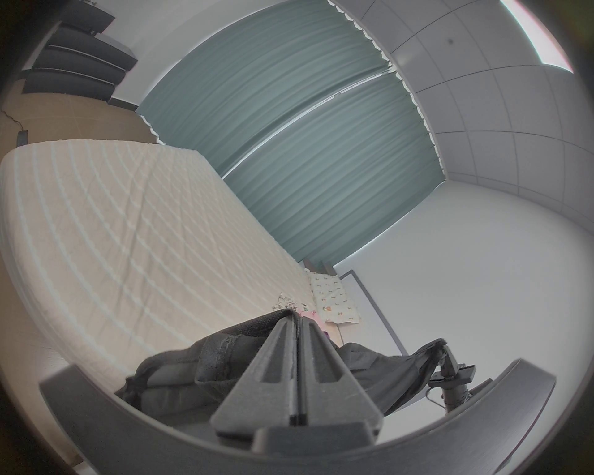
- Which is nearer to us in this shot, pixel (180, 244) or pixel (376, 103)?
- pixel (180, 244)
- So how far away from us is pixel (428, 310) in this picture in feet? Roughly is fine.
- 3 ft
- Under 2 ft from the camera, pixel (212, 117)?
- no
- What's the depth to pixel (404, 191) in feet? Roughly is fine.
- 6 ft
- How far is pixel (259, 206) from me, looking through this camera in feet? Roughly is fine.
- 6 ft
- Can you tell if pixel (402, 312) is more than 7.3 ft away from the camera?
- no
